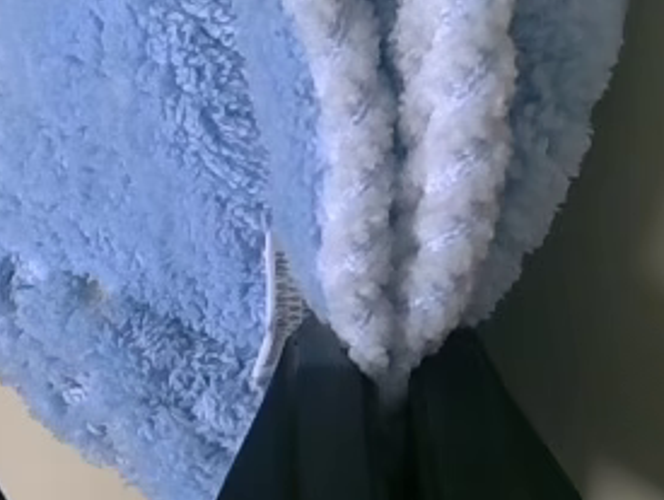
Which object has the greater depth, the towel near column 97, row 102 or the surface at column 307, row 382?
The towel near column 97, row 102 is further.
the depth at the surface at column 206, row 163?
Its depth is about 136 millimetres.
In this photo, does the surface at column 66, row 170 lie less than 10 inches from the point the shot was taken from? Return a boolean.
true
